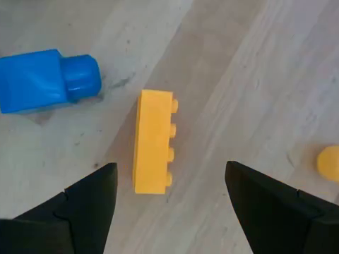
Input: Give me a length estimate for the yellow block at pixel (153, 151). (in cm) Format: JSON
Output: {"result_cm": 6.4}
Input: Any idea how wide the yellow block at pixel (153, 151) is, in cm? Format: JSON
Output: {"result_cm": 2.1}
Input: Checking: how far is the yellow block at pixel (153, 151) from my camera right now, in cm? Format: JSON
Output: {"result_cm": 14.0}
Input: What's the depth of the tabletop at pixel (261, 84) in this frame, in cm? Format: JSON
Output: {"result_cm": 17.9}
